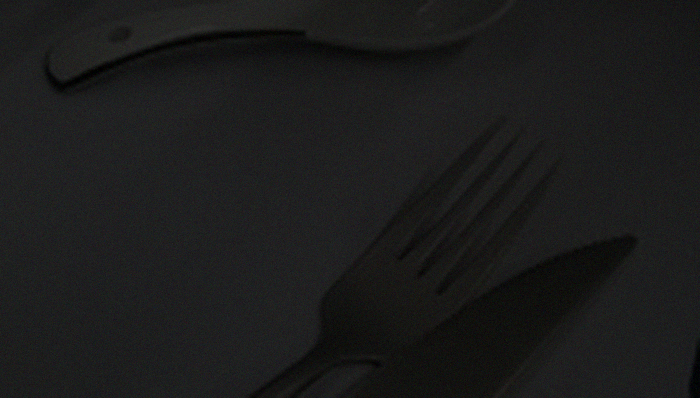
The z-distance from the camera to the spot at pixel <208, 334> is 16.8 centimeters.
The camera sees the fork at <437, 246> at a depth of 19.7 centimeters.
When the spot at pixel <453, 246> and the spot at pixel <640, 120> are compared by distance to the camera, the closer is the spot at pixel <453, 246>.
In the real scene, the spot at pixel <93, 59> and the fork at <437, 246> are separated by 9.8 centimeters, point to point.
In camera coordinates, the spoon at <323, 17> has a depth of 23.4 centimeters.
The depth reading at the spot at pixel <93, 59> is 20.7 centimeters.
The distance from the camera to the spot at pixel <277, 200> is 19.7 centimeters.
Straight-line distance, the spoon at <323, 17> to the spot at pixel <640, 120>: 9.3 centimeters.
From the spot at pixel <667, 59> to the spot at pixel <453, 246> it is 11.4 centimeters.
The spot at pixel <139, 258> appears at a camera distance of 17.7 centimeters.
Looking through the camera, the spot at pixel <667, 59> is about 27.0 centimeters away.
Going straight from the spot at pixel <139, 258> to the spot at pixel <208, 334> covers 2.4 centimeters.
